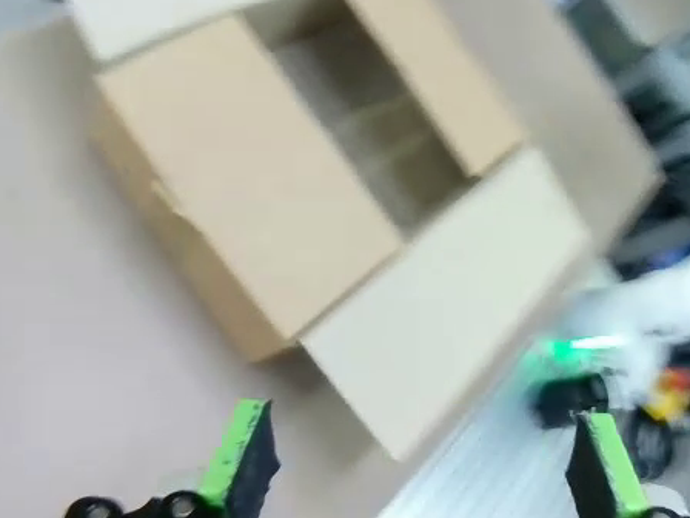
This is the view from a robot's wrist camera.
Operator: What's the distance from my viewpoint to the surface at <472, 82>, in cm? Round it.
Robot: around 51 centimeters
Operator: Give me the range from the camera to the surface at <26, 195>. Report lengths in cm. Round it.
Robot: around 42 centimeters
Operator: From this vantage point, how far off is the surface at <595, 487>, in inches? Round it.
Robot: around 4 inches
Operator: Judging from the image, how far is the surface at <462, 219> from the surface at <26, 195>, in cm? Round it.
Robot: around 37 centimeters
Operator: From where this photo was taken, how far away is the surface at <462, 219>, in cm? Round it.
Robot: around 46 centimeters
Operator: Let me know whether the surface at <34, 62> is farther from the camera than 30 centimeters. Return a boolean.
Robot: true
